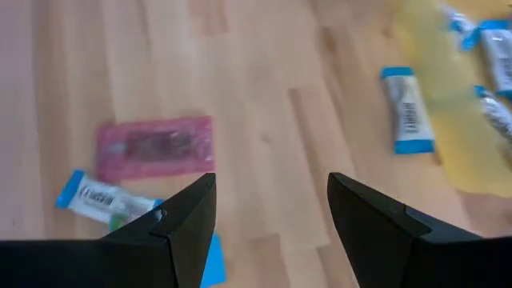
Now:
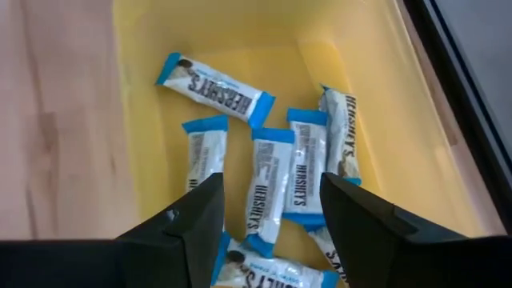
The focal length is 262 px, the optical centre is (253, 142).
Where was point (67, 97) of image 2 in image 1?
[336, 17]
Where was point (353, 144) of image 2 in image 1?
out of view
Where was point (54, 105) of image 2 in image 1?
[329, 21]
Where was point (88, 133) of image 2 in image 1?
[353, 38]
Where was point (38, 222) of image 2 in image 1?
[334, 90]
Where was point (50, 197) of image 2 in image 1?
[338, 75]
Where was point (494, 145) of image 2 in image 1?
out of view
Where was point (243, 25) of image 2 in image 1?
out of view
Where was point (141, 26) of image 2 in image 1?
out of view
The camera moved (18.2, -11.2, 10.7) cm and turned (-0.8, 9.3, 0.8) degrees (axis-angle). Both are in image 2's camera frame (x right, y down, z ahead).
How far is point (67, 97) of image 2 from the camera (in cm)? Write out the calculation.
Match in image 1: (336, 17)
Lens distortion: small
Corrected for the turn = (336, 17) rotated by (0.8, -9.3, -0.8) degrees = (290, 16)
Shift in x = 290 - 67 = 223 px
Pixels from centre = 290 - 253 = 37 px
Depth = (focal length · move right - pixels from centre · move ahead) / shift = (262 · 18.2 - 37 · 10.7) / 223 = (4768.4 - 395.9) / 223 = 4372.5 / 223 = 19.6 cm
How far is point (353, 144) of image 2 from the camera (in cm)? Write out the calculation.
Match in image 1: out of view, so can't triangulate
Estimated depth ≈ 20.8 cm
